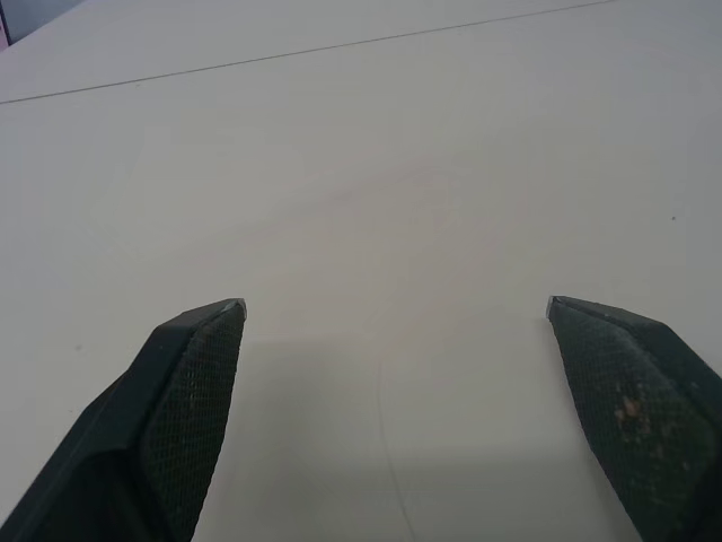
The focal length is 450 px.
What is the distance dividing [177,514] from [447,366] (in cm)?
6.4

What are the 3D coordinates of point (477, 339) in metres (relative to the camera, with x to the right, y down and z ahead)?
(0.028, 0.016, 0.109)

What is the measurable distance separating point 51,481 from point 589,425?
8.6cm

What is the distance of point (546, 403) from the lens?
0.097 metres

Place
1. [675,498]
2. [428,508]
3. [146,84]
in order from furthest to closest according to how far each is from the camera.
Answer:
[146,84]
[428,508]
[675,498]

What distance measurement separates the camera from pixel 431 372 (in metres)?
0.105

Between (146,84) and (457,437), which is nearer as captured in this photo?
(457,437)

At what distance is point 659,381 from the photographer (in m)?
0.064

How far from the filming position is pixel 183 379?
6.8 centimetres

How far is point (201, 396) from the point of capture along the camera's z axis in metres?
0.075

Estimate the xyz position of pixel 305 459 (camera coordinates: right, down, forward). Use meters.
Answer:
(-0.012, 0.039, 0.093)

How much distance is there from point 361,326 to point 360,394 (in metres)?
0.018

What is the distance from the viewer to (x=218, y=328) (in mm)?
84

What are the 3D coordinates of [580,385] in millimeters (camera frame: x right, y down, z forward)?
(42, 22, 85)

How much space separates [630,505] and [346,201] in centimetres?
11.2

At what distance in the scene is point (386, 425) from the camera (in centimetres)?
9.8

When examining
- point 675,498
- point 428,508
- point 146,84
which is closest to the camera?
point 675,498

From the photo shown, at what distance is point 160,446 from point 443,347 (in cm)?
6.8

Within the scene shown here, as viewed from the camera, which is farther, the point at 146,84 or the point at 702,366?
the point at 146,84

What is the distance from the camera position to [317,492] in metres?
0.089

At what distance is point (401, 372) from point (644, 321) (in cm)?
5.2

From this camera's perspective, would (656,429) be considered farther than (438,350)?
No

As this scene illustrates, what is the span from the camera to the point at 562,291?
113 mm
